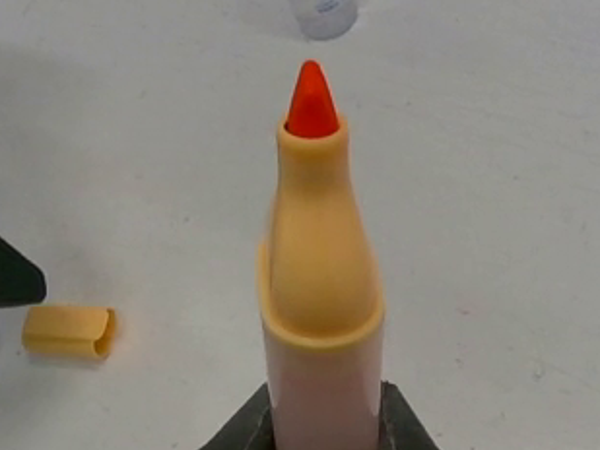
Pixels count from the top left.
### What is the distance between the camera and pixel (101, 37)?
45.8cm

### Give an estimate of the distance between the uncapped marker at (321, 268) and pixel (589, 128).
28.6cm

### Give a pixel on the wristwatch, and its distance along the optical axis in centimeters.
I can't find the wristwatch in this picture.

